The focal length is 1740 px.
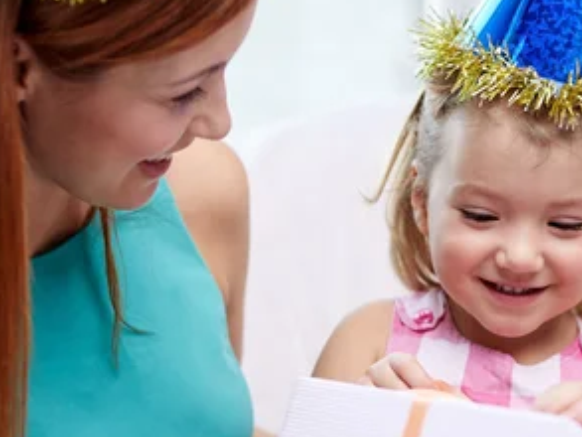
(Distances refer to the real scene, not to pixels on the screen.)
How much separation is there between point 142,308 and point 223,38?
34cm

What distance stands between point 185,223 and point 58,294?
0.23m

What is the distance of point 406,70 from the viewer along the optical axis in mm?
2817

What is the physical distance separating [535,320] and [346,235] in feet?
1.90

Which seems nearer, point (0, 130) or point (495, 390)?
point (0, 130)

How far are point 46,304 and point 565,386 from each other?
15.8 inches

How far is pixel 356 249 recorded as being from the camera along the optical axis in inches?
74.4

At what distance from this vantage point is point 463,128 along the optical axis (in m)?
1.34

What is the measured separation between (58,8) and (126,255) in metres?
0.36

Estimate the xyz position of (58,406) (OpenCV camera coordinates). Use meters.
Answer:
(-0.17, 0.14, 1.27)

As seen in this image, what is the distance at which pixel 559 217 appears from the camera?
1.31 meters

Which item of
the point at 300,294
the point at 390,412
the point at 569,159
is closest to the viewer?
the point at 390,412

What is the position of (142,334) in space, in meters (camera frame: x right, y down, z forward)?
(-0.11, 0.09, 1.35)

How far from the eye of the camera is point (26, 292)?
3.70 feet

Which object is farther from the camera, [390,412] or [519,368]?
[519,368]

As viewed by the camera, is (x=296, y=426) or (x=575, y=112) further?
(x=575, y=112)

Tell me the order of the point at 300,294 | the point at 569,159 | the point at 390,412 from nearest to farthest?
the point at 390,412 → the point at 569,159 → the point at 300,294

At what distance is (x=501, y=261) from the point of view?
4.26ft

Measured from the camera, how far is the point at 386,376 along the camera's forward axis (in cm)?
121

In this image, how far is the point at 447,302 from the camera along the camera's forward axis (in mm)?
1473

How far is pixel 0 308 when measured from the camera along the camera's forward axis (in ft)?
3.67

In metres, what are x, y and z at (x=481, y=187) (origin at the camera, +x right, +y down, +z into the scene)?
(0.14, -0.02, 1.31)
